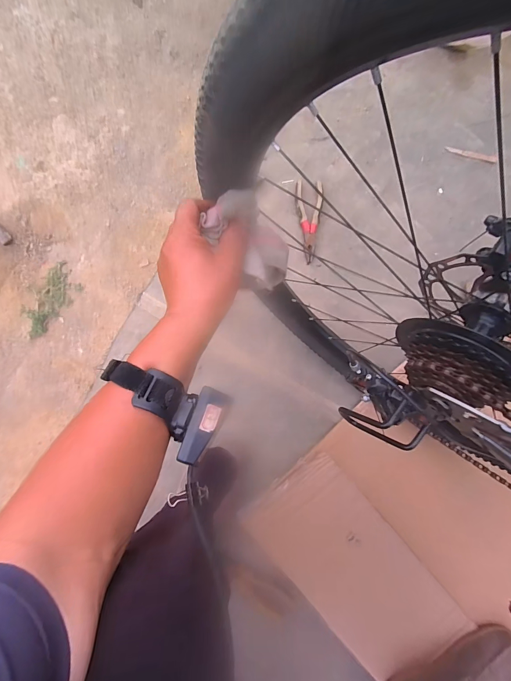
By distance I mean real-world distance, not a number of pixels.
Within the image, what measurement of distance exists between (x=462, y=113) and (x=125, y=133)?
70.8 cm

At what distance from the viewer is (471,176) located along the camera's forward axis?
0.676m

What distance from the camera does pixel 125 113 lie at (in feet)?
2.318

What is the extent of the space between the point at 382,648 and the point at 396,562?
0.475ft

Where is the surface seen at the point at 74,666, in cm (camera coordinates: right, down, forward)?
(-10.0, 18.1, 18.4)

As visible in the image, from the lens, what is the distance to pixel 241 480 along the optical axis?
2.036 ft

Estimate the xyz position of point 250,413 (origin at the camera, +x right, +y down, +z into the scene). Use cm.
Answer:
(-1.0, 14.1, 64.0)

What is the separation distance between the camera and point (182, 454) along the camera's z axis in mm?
286

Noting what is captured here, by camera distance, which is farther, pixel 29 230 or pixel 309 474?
pixel 29 230

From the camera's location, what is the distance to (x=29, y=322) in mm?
655

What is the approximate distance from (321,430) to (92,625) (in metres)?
0.486

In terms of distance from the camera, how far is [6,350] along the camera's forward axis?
66.0cm

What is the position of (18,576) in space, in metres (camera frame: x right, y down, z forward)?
(-0.142, 0.141, 0.199)

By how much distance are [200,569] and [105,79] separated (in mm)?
918

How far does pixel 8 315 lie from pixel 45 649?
668mm

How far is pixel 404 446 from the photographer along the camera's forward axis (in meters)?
0.345

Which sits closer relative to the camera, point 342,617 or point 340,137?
point 342,617

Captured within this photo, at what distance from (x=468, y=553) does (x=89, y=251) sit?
0.953 metres

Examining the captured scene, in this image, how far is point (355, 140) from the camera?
2.276 ft

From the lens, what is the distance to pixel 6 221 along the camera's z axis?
0.682m
